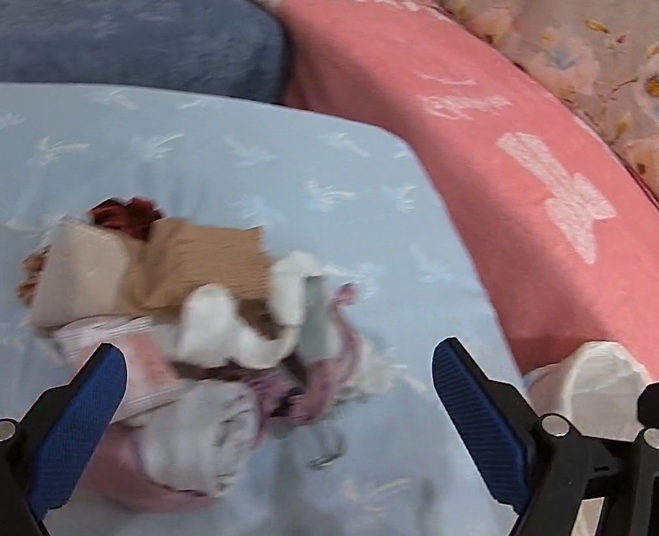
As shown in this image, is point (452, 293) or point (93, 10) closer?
point (452, 293)

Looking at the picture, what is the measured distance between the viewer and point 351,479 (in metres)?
0.233

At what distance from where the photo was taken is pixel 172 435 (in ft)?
0.526

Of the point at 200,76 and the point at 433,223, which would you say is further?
the point at 200,76

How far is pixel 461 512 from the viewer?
0.804 feet

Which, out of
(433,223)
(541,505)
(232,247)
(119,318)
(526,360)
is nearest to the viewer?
(541,505)

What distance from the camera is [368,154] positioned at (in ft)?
1.457

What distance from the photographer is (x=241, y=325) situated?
0.619 ft

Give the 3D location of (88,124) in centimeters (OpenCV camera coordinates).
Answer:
(-22.0, -13.0, 30.5)

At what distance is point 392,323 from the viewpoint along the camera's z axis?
319mm

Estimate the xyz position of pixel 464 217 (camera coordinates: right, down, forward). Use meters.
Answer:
(0.175, -0.062, 0.498)

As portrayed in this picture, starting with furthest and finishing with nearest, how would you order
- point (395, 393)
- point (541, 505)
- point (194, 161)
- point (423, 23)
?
point (423, 23)
point (194, 161)
point (395, 393)
point (541, 505)

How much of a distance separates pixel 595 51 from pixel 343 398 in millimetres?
1040

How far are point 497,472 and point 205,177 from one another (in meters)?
0.311

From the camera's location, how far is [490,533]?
0.795 ft

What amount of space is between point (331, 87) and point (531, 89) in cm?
55.1

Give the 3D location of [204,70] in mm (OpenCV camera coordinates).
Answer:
(-194, -314, 562)

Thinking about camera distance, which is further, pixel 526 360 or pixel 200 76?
pixel 200 76

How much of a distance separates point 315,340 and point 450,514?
170mm

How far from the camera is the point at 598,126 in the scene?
0.852 meters

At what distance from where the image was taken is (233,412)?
17.2cm

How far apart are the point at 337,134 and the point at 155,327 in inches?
13.12

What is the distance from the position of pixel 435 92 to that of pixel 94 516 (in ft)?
1.960
